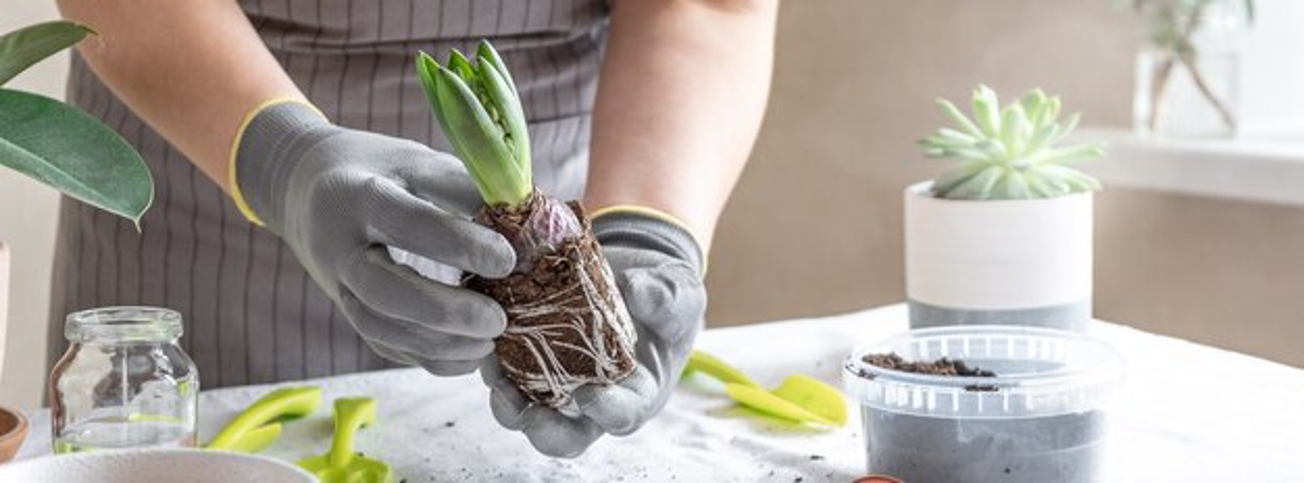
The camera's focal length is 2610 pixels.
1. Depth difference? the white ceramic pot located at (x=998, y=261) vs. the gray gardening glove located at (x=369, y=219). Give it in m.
~0.26 m
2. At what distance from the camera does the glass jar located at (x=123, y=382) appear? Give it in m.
~1.33 m
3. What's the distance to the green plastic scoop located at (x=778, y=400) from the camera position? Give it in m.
~1.47 m
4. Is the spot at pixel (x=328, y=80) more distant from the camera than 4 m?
no
